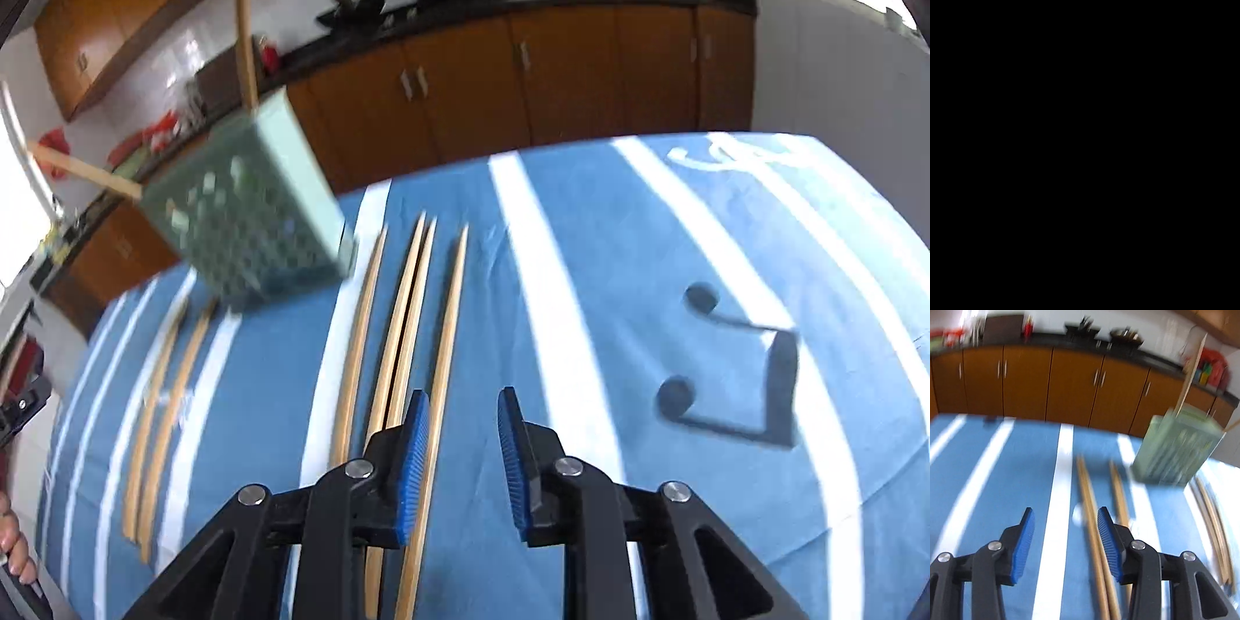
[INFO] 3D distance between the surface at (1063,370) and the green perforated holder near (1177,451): 46 inches.
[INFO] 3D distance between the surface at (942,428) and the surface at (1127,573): 17 inches.
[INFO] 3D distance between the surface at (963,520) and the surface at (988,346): 53 inches.
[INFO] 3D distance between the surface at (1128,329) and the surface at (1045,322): 31 inches.
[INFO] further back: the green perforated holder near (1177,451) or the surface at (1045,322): The surface at (1045,322).
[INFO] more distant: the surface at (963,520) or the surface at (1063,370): The surface at (1063,370).
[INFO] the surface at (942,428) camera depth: 12 inches.
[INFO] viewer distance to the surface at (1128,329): 45 inches.
